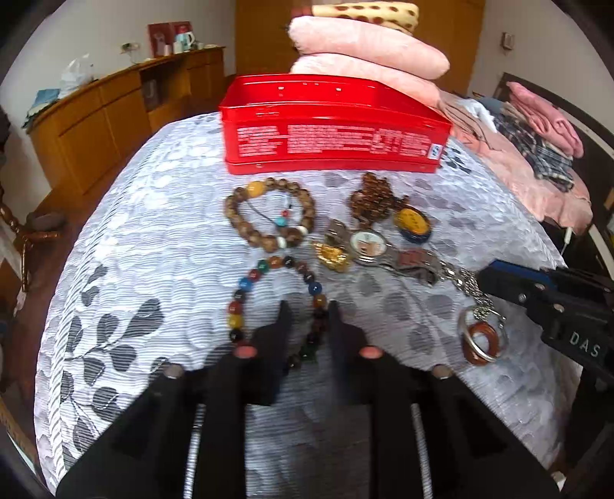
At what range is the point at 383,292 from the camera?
0.14 meters

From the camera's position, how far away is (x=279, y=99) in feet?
1.12

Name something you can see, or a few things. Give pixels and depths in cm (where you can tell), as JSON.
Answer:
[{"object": "wooden sideboard", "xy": [115, 108]}, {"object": "open red tin box", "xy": [330, 127], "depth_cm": 18.8}, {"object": "wooden bead bracelet", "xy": [269, 213]}, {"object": "gold charm", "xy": [334, 257], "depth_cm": 14.8}, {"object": "yellow-lidded round tin", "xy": [413, 225], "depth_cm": 17.3}, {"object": "metal watch", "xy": [374, 246], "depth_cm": 15.4}]

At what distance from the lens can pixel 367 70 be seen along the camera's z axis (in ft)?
2.29

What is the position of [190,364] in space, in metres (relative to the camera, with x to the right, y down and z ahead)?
(-0.061, 0.058, 0.102)

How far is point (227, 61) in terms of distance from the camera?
2.65 m

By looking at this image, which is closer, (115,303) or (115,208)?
(115,303)

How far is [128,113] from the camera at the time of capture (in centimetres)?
102.1

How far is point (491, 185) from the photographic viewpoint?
0.842ft

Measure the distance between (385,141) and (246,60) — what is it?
4.14 meters

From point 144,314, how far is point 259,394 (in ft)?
0.32

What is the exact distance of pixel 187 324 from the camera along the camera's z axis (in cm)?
11.6

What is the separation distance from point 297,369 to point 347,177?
0.18m

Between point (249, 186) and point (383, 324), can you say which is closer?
point (383, 324)

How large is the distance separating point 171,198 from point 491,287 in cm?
26.7

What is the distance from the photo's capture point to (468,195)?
227 mm

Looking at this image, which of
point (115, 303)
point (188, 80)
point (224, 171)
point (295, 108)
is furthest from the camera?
point (188, 80)

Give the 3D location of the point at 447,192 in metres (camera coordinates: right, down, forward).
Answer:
(0.153, -0.066, 0.223)
